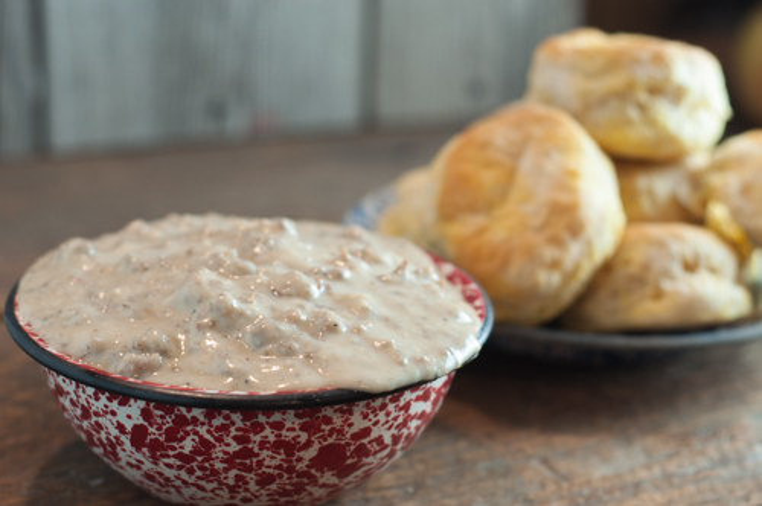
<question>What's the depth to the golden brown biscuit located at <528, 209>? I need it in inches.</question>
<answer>It's roughly 16.6in from the lens.</answer>
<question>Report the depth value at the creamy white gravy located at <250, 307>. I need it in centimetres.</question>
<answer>It's roughly 32.9cm from the lens.</answer>
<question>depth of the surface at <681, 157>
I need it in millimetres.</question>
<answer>Maybe 474mm.</answer>
